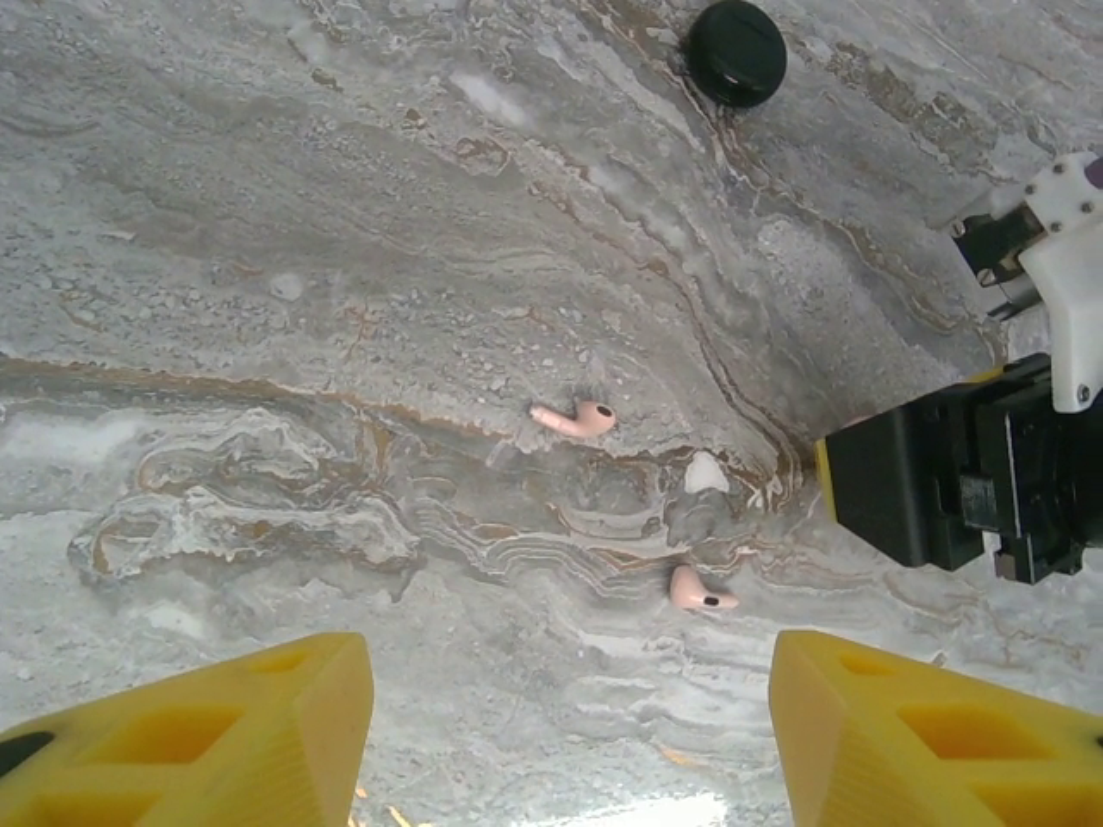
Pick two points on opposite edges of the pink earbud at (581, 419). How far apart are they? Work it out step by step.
Physical span ≈ 3.1 cm
Edges: (535, 419), (616, 419)
Span in pixels = 616 - 535 = 81 px
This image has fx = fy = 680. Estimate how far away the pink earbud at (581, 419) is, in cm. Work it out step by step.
Depth = focal length * physical span / span in pixels = 680 * 3.1 / 81 = 26.0 cm
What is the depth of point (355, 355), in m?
0.242
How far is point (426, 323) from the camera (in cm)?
25.3
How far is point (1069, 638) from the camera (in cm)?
34.9
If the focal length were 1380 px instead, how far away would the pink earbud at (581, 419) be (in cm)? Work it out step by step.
Depth = focal length * physical span / span in pixels = 1380 * 3.1 / 81 = 52.8 cm
